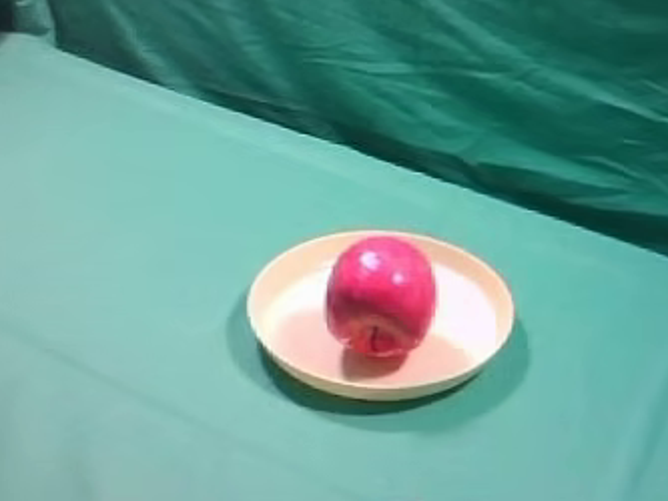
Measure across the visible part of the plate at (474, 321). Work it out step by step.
Physical size ~ 18.4 cm
Opposite edges: (249, 315), (514, 315)
Apparent size = 514 - 249 = 265 px
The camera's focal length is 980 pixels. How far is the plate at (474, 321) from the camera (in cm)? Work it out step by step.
Distance = focal length * physical size / apparent size = 980 * 18.4 / 265 = 68.0 cm
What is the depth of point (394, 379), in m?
0.642
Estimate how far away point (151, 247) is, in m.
0.756
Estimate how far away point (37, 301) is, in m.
0.691
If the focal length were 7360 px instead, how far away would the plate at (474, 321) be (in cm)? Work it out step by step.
Distance = focal length * physical size / apparent size = 7360 * 18.4 / 265 = 511.0 cm
